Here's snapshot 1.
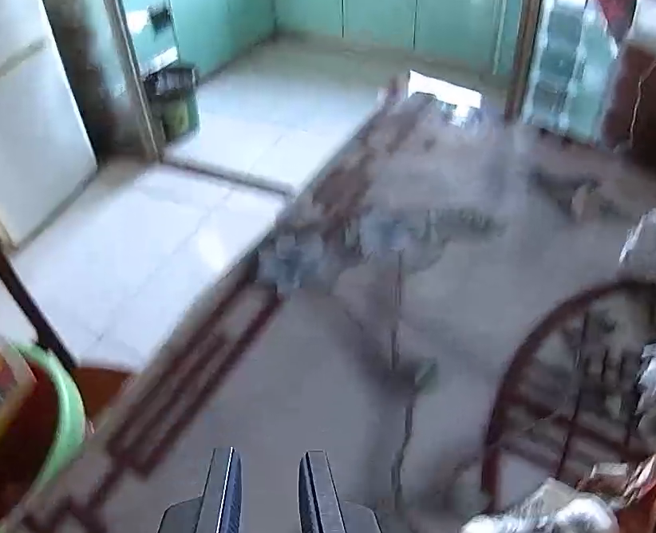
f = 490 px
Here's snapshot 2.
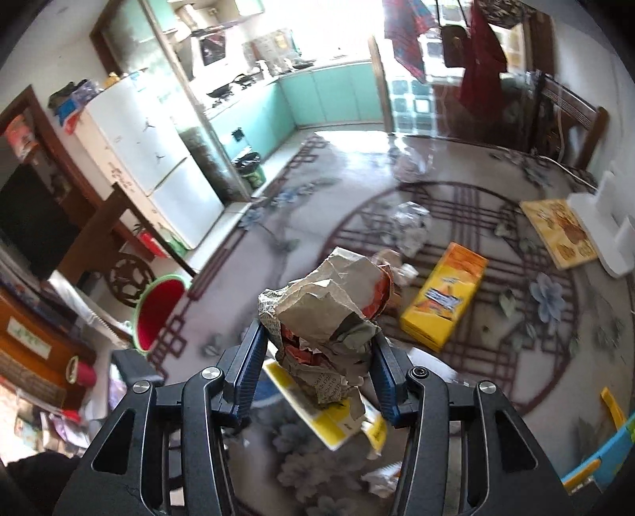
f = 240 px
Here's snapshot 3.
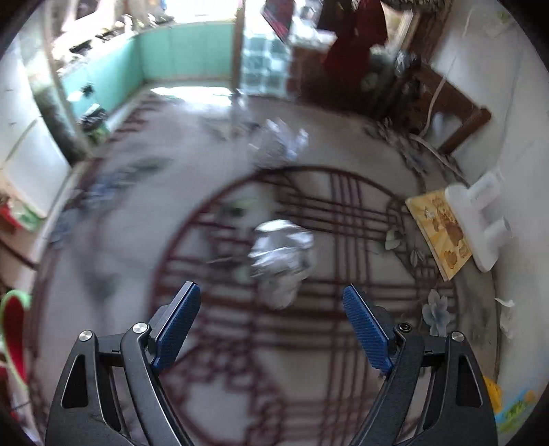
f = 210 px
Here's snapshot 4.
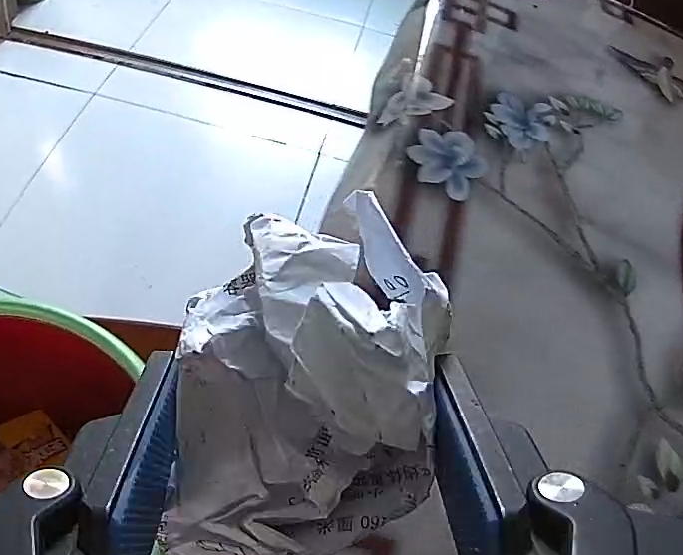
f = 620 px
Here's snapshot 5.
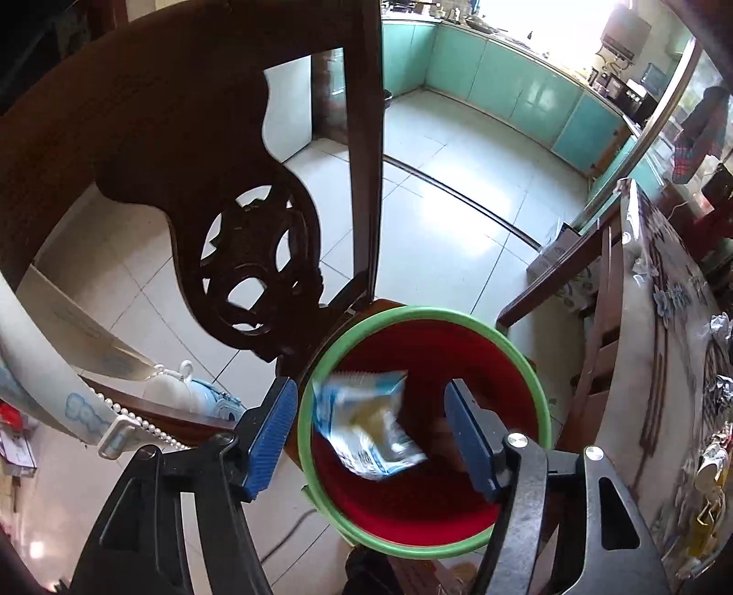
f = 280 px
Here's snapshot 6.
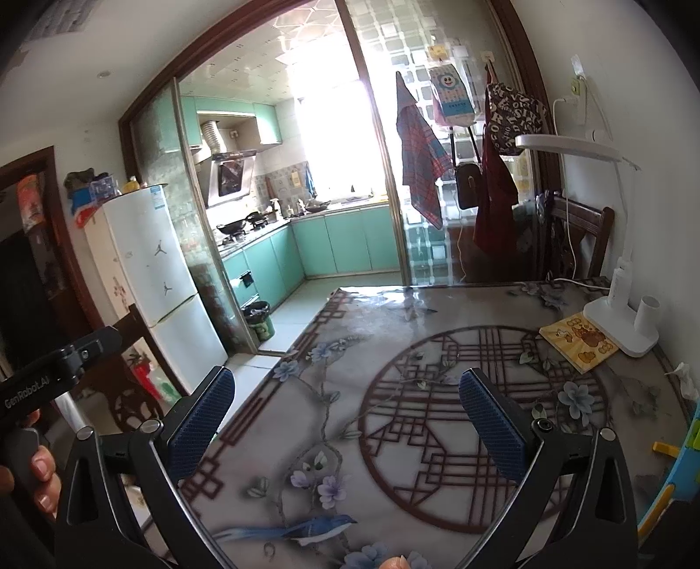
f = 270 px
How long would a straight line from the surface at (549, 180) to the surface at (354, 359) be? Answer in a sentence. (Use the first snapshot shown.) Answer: Measured in 3D, the distance from the surface at (549, 180) to the surface at (354, 359) is 32.4 centimetres.
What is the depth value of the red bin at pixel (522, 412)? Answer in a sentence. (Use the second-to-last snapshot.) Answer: Measured from the camera, the red bin at pixel (522, 412) is 25.5 centimetres away.
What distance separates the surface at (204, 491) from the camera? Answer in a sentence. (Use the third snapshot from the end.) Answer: The depth of the surface at (204, 491) is 10.4 centimetres.
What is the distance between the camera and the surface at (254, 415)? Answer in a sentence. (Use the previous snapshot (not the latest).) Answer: Relative to the camera, the surface at (254, 415) sits at a depth of 8.8 centimetres.
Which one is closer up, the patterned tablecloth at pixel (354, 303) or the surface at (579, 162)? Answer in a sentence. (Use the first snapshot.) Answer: Out of the patterned tablecloth at pixel (354, 303) and the surface at (579, 162), closest to the camera is the patterned tablecloth at pixel (354, 303).
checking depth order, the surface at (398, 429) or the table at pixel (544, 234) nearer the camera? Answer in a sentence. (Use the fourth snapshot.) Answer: Weighing the surface at (398, 429) against the table at pixel (544, 234) for camera distance, the nearer is the surface at (398, 429).
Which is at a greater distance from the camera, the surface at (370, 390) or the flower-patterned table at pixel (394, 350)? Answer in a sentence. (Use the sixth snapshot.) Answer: Measured from the camera, the farther of the surface at (370, 390) and the flower-patterned table at pixel (394, 350) is the flower-patterned table at pixel (394, 350).
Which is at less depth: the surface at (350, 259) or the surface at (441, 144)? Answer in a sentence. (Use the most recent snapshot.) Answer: In the depth comparison of the surface at (350, 259) and the surface at (441, 144), the closer one is the surface at (441, 144).
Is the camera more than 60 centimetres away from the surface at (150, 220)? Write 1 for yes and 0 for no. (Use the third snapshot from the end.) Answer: 1
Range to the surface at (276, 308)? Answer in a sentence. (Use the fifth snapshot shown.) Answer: The surface at (276, 308) sits 29.2 centimetres from the camera.
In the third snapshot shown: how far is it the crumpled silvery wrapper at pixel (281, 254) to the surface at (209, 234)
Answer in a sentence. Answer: Between the crumpled silvery wrapper at pixel (281, 254) and the surface at (209, 234), the distance is 9.3 centimetres.
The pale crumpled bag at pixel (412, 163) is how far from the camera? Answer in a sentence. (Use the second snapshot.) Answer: The camera is separated from the pale crumpled bag at pixel (412, 163) by 39.7 centimetres.
